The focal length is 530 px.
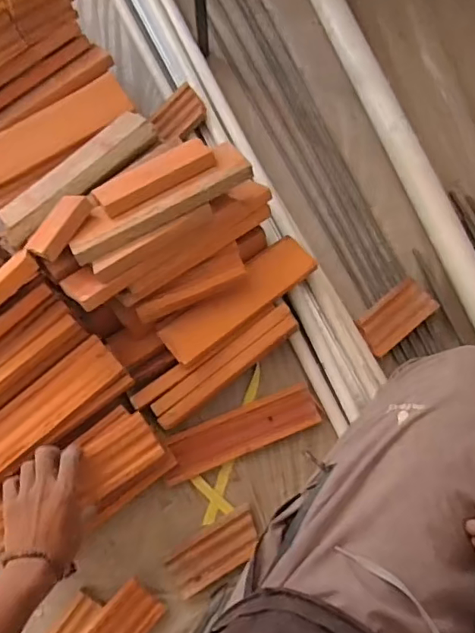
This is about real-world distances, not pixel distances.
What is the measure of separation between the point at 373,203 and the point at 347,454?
0.439 metres

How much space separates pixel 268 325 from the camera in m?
0.735

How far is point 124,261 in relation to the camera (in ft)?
2.018

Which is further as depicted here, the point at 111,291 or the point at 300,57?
the point at 300,57

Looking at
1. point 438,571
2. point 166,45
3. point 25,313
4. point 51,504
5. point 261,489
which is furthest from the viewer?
point 166,45

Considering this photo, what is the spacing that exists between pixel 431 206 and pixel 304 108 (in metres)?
0.266

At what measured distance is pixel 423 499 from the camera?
0.501 metres

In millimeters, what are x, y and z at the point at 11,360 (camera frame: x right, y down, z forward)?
(-281, 54, 664)

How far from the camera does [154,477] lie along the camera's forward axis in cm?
71.3

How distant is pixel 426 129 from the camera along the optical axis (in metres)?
0.851

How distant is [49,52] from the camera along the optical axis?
30.86 inches

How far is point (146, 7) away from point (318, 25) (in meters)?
0.291

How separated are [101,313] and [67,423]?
15.3 cm

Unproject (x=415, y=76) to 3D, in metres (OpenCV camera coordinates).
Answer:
(0.292, -0.393, 0.875)

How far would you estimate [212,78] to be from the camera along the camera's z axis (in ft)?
2.775

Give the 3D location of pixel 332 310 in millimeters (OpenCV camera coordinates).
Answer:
(137, -9, 770)

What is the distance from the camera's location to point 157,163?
0.653 m

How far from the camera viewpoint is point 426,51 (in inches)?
35.79

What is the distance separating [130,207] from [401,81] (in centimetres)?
52.4

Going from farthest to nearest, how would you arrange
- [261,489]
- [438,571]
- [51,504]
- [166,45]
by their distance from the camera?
1. [166,45]
2. [261,489]
3. [51,504]
4. [438,571]

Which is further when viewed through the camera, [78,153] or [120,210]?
[78,153]

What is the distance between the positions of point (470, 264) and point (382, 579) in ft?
1.582

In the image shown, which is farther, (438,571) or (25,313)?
(25,313)
